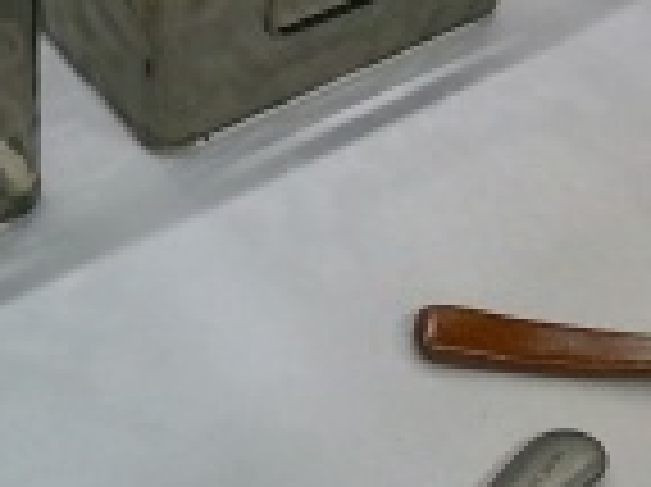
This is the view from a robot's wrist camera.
Which one is more in the foreground, point (534, 84) or point (88, 325)?
Options: point (534, 84) | point (88, 325)

point (88, 325)

What's the range from the camera to point (102, 302)?
Options: 10.0 cm | 16.1 cm | 25.7 cm | 41.1 cm

25.7 cm

For this image, determine the depth of point (252, 266).
Options: 13.1 cm | 27.5 cm

27.5 cm

Is point (93, 102) more distant from the camera than 14 cm?
Options: Yes | No

Yes

How far is point (202, 348) from me, looking through this camera?
Options: 38.5 cm | 58.3 cm | 25.4 cm

25.4 cm

